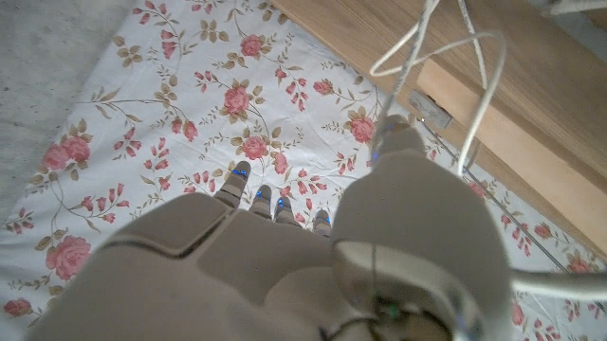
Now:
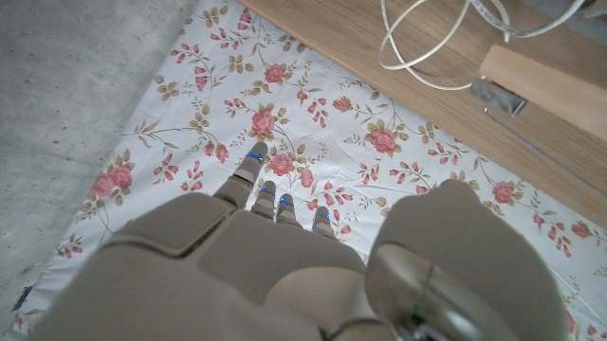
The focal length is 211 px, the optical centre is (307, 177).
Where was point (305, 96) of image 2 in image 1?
[284, 74]
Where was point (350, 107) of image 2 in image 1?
[331, 91]
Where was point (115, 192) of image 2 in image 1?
[70, 166]
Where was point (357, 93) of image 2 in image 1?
[340, 76]
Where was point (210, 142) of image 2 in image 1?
[177, 118]
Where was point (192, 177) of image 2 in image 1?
[156, 155]
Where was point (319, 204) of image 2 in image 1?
[291, 191]
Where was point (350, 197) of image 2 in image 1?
[324, 186]
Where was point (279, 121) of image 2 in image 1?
[254, 100]
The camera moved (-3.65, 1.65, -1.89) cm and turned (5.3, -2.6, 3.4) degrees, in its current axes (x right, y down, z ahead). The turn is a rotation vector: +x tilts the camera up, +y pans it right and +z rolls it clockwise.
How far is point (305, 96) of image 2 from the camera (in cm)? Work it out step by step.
Match in image 1: (284, 74)
Lens distortion: small, but non-square pixels can throw off triangulation
Depth ≈ 50.9 cm
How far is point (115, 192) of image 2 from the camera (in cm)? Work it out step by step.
Match in image 1: (70, 166)
Lens distortion: small
Corrected for the turn = (70, 166) rotated by (-5.3, 2.6, -3.4) degrees = (90, 199)
Shift in x = 90 - 115 = -25 px
Pixels from centre = 90 - 307 = -217 px
Depth = (focal length * move right - pixels from centre * move ahead) / shift = (211 * (-3.65) - (-217) * (-1.89)) / (-25) = (-770.15 - 410.13) / (-25) = -1180.28 / (-25) = 47.2 cm
